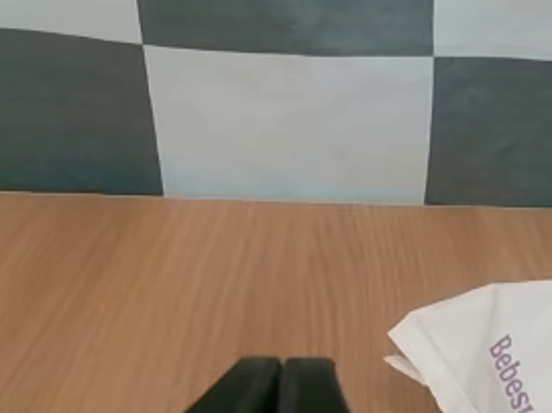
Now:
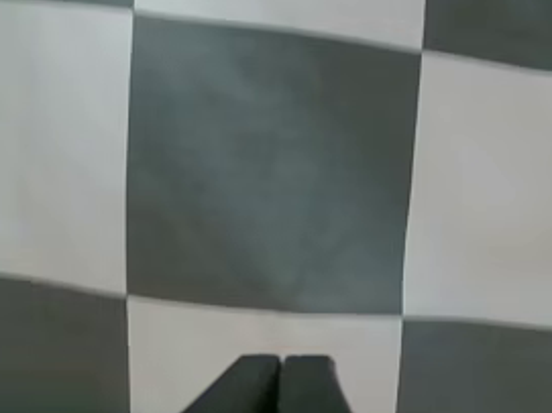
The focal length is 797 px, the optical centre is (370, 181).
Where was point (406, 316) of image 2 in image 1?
[437, 55]
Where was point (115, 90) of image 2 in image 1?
out of view
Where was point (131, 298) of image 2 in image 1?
[147, 46]
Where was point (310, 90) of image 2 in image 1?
out of view
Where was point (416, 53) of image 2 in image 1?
out of view
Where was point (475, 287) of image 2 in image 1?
[511, 21]
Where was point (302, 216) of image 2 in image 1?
out of view
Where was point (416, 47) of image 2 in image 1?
out of view
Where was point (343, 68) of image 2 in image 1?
out of view
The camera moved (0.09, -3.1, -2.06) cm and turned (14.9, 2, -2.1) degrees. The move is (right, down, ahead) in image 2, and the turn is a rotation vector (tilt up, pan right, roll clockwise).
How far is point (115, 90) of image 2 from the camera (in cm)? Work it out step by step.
Same point in image 1: out of view, so can't triangulate
Depth by eye ≈ 40.7 cm
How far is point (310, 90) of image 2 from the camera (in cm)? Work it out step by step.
Same point in image 1: out of view, so can't triangulate
Depth by eye ≈ 41.0 cm
